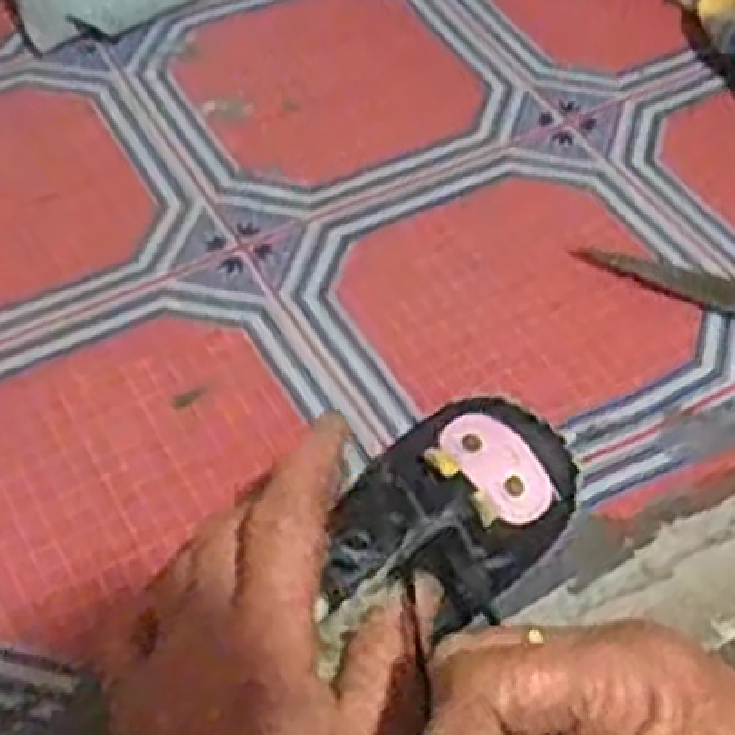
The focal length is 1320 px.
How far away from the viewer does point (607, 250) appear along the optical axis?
1.801 ft

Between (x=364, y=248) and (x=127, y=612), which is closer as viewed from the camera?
(x=127, y=612)

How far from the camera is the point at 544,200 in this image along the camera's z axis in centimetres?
57.5

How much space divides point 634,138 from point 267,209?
17.0cm

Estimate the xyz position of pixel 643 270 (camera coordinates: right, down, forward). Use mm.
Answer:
(114, -40, 537)

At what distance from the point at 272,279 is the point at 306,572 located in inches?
7.62

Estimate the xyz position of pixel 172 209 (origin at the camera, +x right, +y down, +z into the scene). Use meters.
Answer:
(-0.083, -0.068, 0.578)

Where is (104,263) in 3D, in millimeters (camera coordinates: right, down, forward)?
(-108, -43, 562)

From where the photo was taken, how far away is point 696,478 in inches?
18.54

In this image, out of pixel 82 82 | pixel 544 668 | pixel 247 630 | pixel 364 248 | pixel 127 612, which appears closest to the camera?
pixel 544 668

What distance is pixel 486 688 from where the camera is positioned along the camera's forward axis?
0.31 m

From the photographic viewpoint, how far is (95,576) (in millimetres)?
458

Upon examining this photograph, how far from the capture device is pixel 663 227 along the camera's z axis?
1.829ft

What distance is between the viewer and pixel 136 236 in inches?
22.43

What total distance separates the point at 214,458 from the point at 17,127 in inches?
8.53

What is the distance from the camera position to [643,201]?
57.0 cm

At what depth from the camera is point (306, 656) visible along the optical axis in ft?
1.22

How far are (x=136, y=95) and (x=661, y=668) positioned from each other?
416 mm

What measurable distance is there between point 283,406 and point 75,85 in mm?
222

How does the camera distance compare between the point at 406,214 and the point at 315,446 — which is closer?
the point at 315,446

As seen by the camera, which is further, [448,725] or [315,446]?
[315,446]

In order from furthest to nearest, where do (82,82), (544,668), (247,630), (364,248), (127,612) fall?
(82,82), (364,248), (127,612), (247,630), (544,668)

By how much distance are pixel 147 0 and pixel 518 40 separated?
0.18 metres
